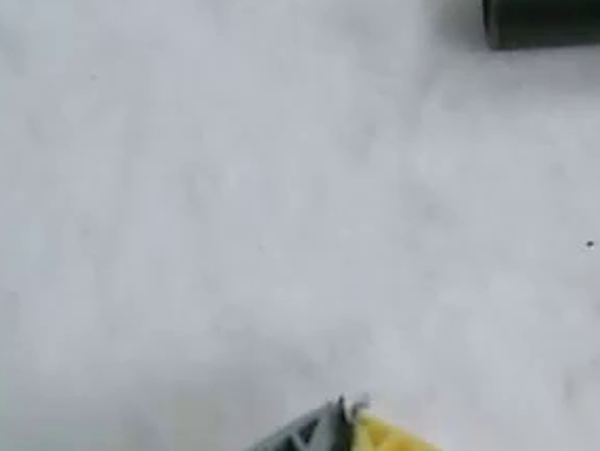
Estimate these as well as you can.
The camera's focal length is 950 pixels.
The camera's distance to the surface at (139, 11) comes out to 0.161 m.
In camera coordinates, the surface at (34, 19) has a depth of 0.163 m.
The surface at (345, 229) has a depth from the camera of 0.148 m.
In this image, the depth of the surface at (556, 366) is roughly 0.139 m.
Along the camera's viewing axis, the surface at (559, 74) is 0.150 m out.
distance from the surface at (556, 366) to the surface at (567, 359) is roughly 0.002 m
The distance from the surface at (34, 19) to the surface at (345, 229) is 0.062 m.
